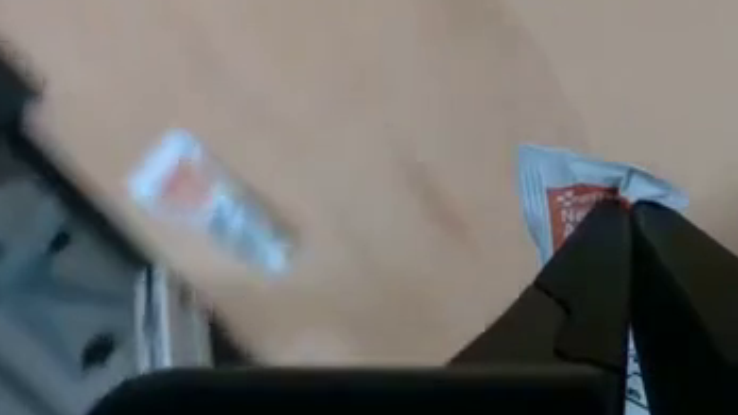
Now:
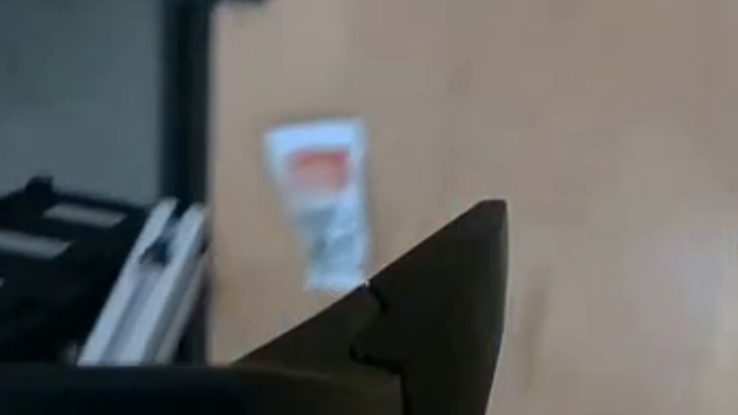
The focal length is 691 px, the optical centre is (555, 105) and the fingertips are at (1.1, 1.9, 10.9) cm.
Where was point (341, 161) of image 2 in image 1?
[190, 169]
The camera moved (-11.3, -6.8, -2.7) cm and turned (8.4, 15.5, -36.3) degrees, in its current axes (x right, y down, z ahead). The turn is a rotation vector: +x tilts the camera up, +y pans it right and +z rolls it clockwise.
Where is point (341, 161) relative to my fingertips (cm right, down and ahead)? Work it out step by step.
Same point in image 1: (190, 169)
Lens distortion: small
Without the rotation = (190, 169) rotated by (-8.4, -15.5, 36.3) degrees = (-75, -55)
Disparity in x = -75 - 341 = -416 px
Pixels from centre = -75 - 555 = -630 px
Depth = (focal length * move right - pixels from centre * move ahead) / disparity = (691 * (-11.3) - (-630) * (-2.7)) / (-416) = (-7808.3 - 1701) / (-416) = -9509.3 / (-416) = 22.9 cm
Right of the camera = (x - centre x) * depth / focal length = (341 - 555) * 22.9 / 691 = -7.1 cm
Down from the camera = (y - centre y) * depth / focal length = (161 - 105) * 22.9 / 691 = 1.9 cm
Offset = (right, down, depth) - fingertips = (-7.1, 1.9, 22.9) - (1.1, 1.9, 10.9) = (-8.2, 0.0, 12.0) cm
Would closing now pinch that exact spot? no
